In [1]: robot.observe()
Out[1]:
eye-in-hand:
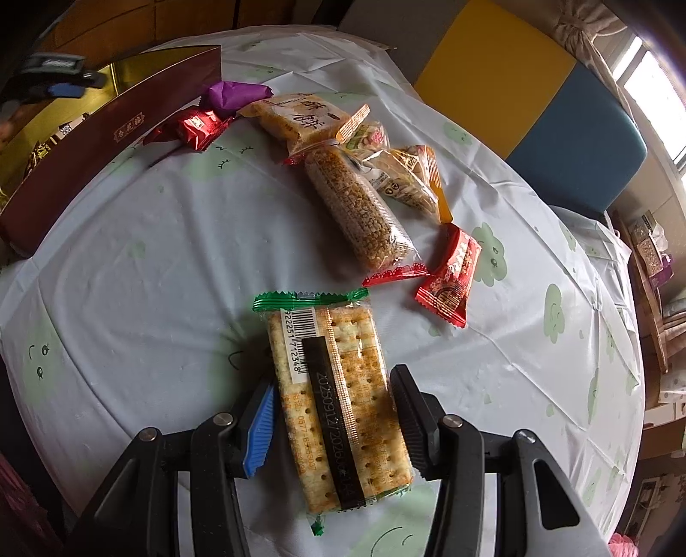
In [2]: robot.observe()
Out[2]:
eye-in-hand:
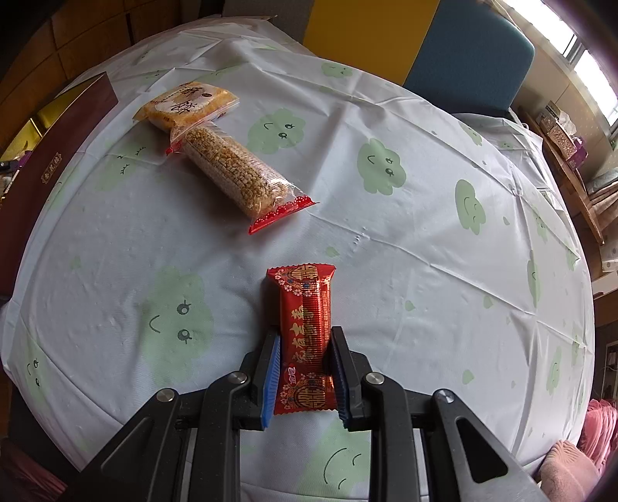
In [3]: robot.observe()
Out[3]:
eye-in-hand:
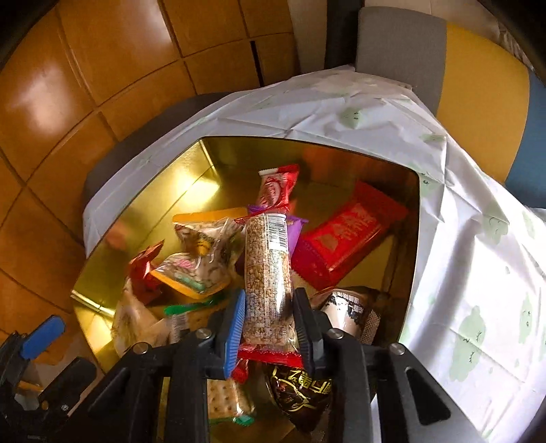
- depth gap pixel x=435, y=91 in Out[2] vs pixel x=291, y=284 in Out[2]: 40.7 cm
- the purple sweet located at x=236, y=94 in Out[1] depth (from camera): 15.2 cm
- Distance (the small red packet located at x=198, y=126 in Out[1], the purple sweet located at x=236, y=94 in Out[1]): 4.3 cm
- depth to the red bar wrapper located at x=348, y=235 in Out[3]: 17.0 cm
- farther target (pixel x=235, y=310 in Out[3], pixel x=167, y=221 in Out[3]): Pixel x=167, y=221 in Out[3]
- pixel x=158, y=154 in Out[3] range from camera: 37.3 cm
